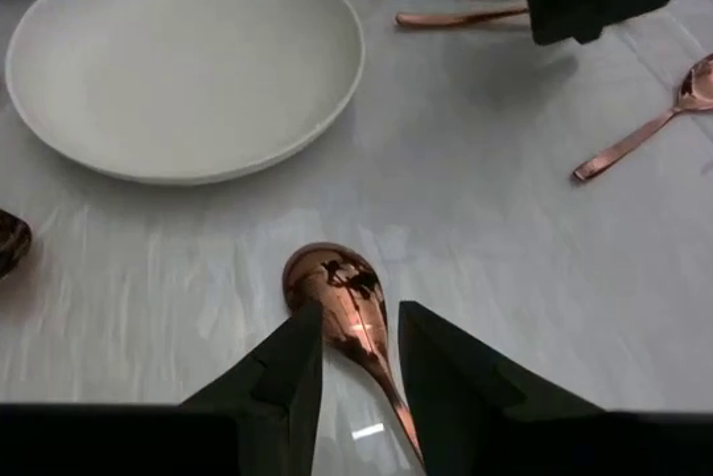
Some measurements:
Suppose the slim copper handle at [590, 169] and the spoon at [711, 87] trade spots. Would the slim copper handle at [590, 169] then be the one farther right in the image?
Yes
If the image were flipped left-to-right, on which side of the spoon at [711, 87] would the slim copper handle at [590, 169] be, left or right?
Right
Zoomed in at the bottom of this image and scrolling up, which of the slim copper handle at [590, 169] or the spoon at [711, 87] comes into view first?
The slim copper handle
